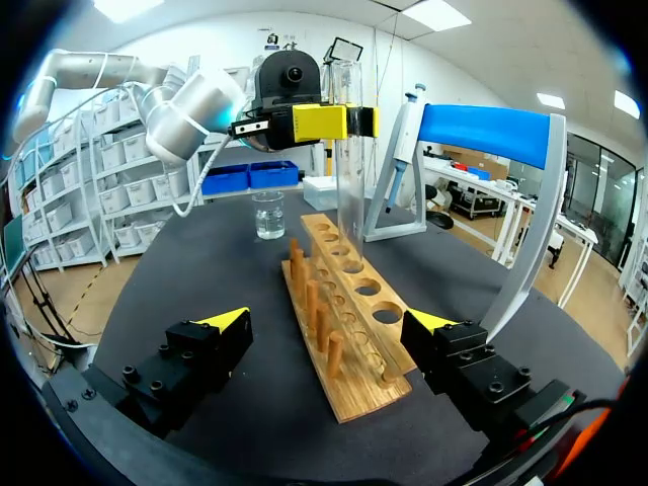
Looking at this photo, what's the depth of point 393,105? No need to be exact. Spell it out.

Two thousand three hundred thirty-seven millimetres

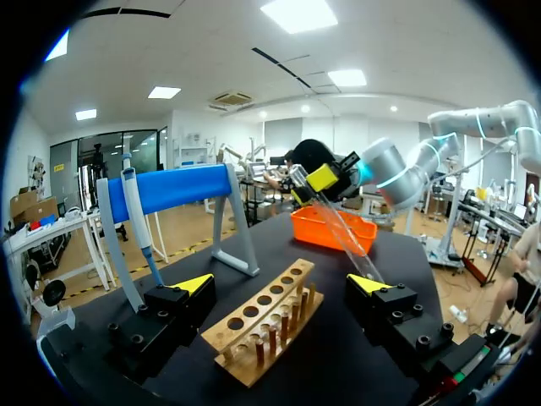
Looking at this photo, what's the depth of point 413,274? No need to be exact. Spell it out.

Three hundred eighty-seven millimetres

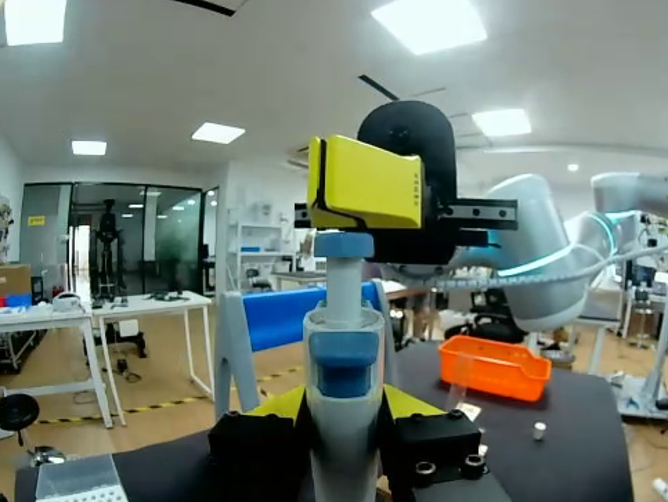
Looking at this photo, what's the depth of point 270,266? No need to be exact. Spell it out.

Five thousand one hundred seventeen millimetres

